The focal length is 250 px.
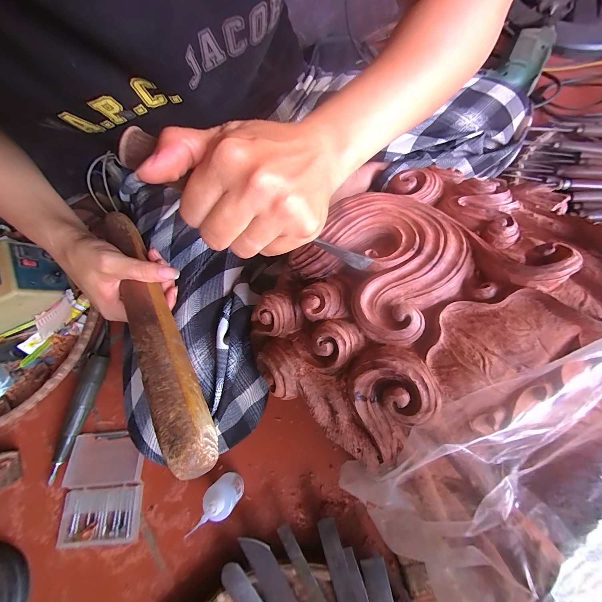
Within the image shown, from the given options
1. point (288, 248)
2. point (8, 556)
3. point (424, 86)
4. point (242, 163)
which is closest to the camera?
point (242, 163)

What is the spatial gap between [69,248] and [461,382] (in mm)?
343

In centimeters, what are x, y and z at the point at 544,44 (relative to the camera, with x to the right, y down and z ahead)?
(50.1, -52.9, 52.4)

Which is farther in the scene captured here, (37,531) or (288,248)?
(37,531)

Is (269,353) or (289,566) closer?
(269,353)

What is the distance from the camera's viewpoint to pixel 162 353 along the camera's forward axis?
19.8 centimetres

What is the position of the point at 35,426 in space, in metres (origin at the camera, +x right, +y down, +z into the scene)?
(-0.381, 0.180, 0.365)

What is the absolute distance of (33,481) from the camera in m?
0.344

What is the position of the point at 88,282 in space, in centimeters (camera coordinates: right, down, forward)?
(-20.0, -1.7, 23.9)

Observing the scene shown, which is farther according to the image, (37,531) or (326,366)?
(37,531)

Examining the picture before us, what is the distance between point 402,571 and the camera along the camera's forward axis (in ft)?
0.946

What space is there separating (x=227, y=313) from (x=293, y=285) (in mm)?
84

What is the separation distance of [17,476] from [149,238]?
36.9 centimetres

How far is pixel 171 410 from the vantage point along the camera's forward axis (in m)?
0.172

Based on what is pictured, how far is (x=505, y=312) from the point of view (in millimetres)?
170

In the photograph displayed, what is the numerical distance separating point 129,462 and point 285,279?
344 millimetres

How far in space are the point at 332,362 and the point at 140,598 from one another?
0.376 m

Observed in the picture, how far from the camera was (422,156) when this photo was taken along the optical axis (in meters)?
0.393

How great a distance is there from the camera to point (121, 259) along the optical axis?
0.762 ft

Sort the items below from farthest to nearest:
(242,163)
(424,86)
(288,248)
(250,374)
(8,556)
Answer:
1. (8,556)
2. (250,374)
3. (424,86)
4. (288,248)
5. (242,163)

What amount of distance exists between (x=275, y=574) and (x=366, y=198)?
16.02 inches

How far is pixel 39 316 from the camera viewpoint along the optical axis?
40.6 centimetres

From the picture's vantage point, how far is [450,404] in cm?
16.3
